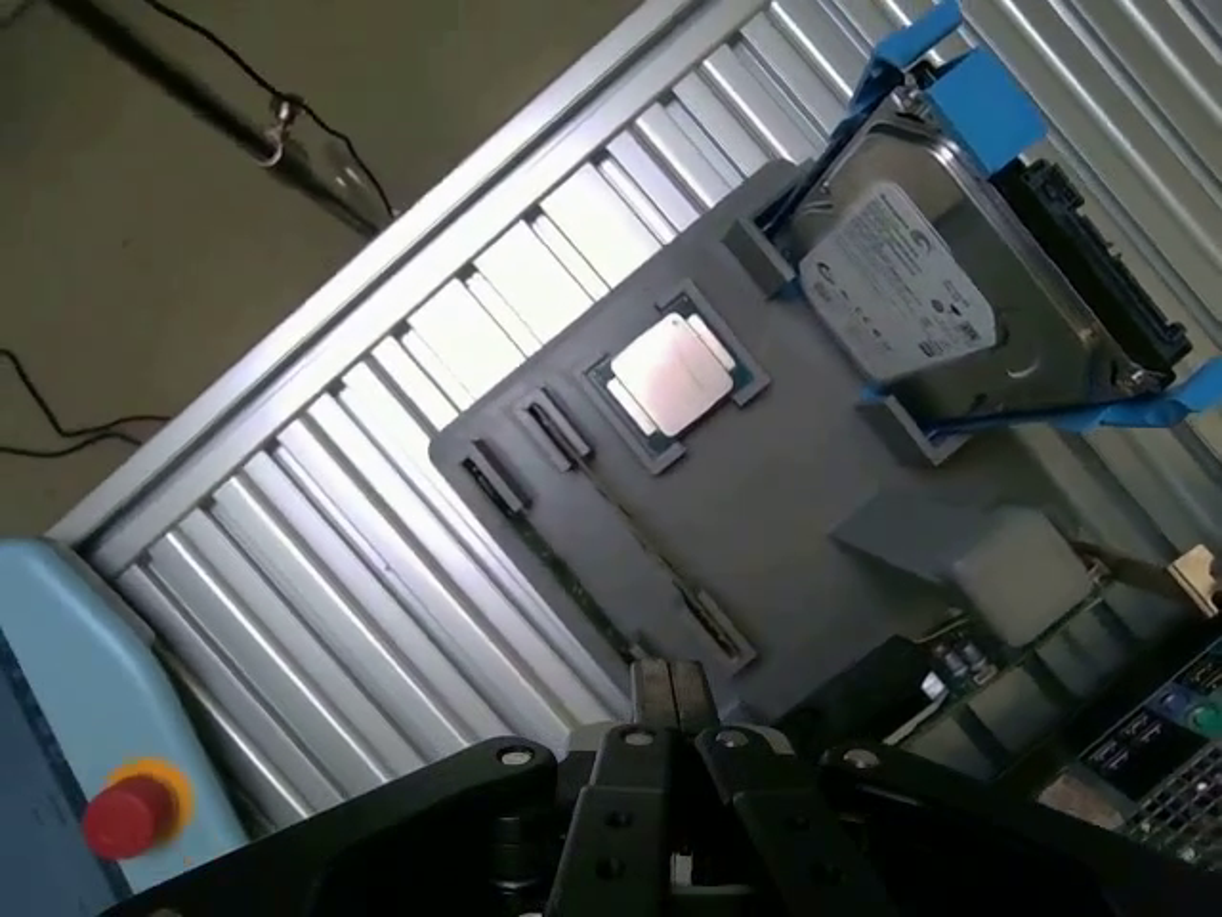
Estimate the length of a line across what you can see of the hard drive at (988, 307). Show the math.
True size ≈ 9.9 cm
Edge pixels: (855, 132), (1064, 406)
Size in pixels = √((1064 − 855)² + (406 − 132)²) = 345 px
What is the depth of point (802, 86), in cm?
33.6
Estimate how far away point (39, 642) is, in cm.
30.7
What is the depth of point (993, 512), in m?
0.212
